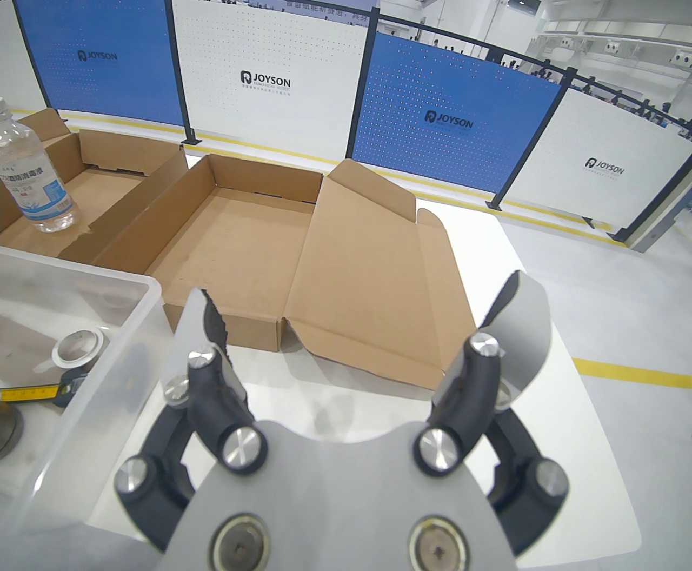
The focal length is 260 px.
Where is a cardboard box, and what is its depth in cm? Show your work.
Pixel: (366, 282)
Opposite edges: (131, 216), (463, 290)
Span in pixels = sqrt((463 - 131)^2 + (290 - 216)^2) = 340 px
Real span: about 48.6 cm
Distance from the camera = focal length * real span / span in pixels = 260 * 48.6 / 340 = 37.2 cm
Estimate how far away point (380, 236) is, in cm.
42.7
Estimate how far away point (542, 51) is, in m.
2.640
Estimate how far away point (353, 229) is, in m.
0.403
